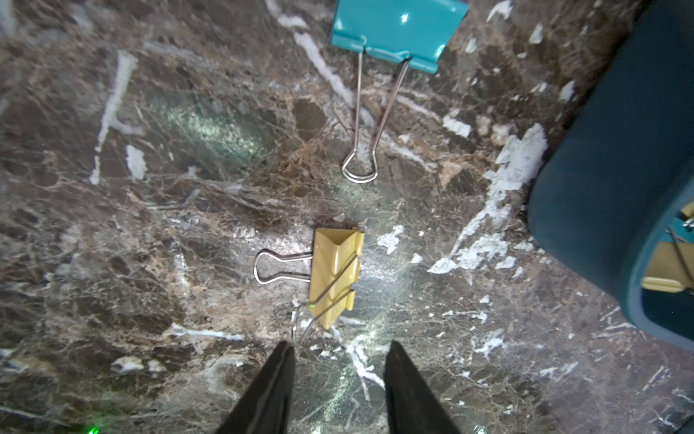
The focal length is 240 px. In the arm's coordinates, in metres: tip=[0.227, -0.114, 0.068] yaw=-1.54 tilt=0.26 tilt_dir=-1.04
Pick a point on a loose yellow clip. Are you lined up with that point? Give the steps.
Loose yellow clip: pixel (334, 274)
Going straight down, the gripper lands at: (322, 292)
Error right in the picture ≈ 0.005 m
Error up in the picture ≈ 0.011 m
Picture right, in the arm's axes = (cos(yaw), sin(yaw)) = (cos(-1.54), sin(-1.54)) = (0.031, -1.000)
Picture up, in the arm's axes = (-sin(yaw), cos(yaw)) = (1.000, 0.031)
Move = error right × picture right + error up × picture up = 0.005 × (0.031, -1.000) + 0.011 × (1.000, 0.031) = (0.011, -0.005) m
Target = tip + move = (0.227, -0.114) + (0.011, -0.005) = (0.238, -0.119) m
Distance to move = √(0.011² + (-0.005)²) = 0.012 m
Lined up (within 0.02 m)? 0.012 < 0.02, so yes
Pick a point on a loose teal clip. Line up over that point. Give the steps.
Loose teal clip: pixel (398, 33)
Going straight down, the gripper lands at: (322, 292)
Error right in the picture ≈ 0.034 m
Error up in the picture ≈ 0.112 m
Picture right, in the arm's axes = (cos(yaw), sin(yaw)) = (cos(-1.54), sin(-1.54)) = (0.031, -1.000)
Picture up, in the arm's axes = (-sin(yaw), cos(yaw)) = (1.000, 0.031)
Move = error right × picture right + error up × picture up = 0.034 × (0.031, -1.000) + 0.112 × (1.000, 0.031) = (0.113, -0.031) m
Target = tip + move = (0.227, -0.114) + (0.113, -0.031) = (0.340, -0.145) m
Distance to move = √(0.113² + (-0.031)²) = 0.117 m
Lined up before moving (within 0.02 m)? 0.117 ≥ 0.02, so no
